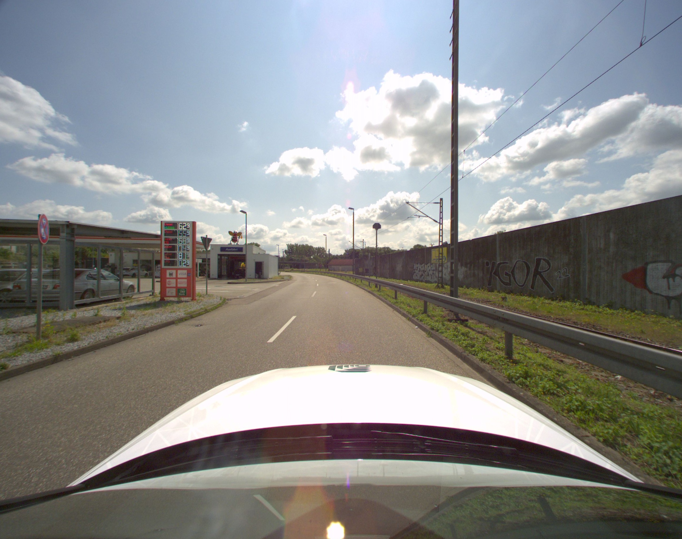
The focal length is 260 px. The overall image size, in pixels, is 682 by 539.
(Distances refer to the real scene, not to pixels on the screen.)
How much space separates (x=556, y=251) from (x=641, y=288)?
12.9 ft

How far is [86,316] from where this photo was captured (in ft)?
23.9

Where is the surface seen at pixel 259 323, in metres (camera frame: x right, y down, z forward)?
(-2.51, 1.57, 7.37)

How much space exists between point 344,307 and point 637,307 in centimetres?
1099

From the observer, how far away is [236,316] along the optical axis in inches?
343

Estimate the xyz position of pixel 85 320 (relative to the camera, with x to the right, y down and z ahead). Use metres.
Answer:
(-6.66, 1.34, 6.54)

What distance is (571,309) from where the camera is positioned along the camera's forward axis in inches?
395

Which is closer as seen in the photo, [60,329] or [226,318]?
[60,329]

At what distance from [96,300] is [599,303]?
2042 centimetres

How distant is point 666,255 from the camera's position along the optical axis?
28.6 ft

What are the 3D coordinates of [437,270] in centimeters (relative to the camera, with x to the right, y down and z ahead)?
(964, 23, 2683)

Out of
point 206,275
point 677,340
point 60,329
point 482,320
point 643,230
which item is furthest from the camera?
point 206,275

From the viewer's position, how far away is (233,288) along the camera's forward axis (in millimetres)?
20462

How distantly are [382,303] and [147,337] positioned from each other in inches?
312

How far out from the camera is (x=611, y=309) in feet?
33.7

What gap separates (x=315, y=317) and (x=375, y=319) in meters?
1.95

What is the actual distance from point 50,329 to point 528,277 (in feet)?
63.3

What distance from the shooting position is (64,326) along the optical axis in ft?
18.9

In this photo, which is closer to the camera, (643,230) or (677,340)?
(677,340)

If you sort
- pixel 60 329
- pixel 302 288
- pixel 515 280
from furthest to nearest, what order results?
pixel 302 288 > pixel 515 280 > pixel 60 329

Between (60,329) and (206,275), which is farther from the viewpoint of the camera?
(206,275)

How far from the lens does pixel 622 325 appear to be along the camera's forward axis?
7.30 m

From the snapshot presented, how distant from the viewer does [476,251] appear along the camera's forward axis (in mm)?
20230
